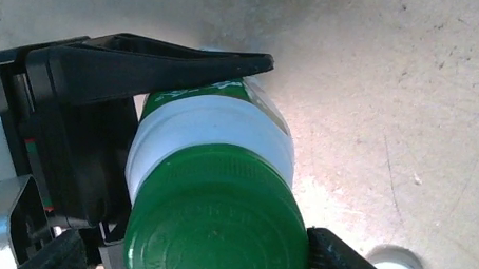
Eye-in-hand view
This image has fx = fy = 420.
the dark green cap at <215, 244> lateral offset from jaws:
Right: 0.4 cm.
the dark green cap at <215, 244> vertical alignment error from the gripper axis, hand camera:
Up: 0.9 cm.
